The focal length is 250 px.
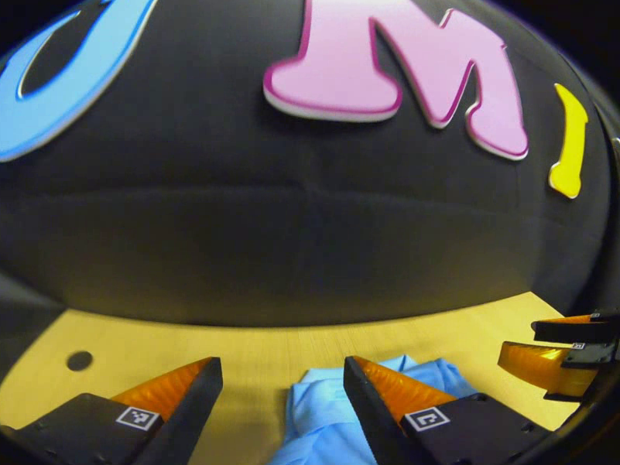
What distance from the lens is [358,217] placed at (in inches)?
9.40

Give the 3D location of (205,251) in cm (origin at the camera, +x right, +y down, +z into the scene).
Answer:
(-10.2, 2.0, 23.1)

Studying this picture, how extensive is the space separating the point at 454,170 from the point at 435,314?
0.294 m

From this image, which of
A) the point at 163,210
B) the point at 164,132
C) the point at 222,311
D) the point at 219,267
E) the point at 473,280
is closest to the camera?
the point at 164,132

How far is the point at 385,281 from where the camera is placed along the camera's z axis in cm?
29.8

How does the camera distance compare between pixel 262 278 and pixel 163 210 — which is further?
pixel 262 278

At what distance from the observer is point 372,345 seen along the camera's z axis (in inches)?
12.46

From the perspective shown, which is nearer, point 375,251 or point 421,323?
point 375,251

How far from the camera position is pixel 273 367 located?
268 millimetres

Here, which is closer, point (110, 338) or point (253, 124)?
point (253, 124)

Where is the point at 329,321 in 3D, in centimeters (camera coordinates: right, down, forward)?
(2.9, 14.3, 33.6)

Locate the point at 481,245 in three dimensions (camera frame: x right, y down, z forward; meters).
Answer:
(0.249, 0.015, 0.298)

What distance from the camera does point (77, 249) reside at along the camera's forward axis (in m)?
0.192

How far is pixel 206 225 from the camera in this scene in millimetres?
215

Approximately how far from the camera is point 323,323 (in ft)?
1.106

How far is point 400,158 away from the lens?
21.2cm

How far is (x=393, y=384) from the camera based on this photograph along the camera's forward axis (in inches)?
3.67

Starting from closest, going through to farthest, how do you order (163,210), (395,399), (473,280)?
(395,399)
(163,210)
(473,280)

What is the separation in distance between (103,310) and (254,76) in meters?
0.409

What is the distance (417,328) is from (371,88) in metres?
0.378

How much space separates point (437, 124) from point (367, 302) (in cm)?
26.0

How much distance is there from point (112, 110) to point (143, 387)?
8.77 inches

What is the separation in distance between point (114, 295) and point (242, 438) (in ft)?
0.851
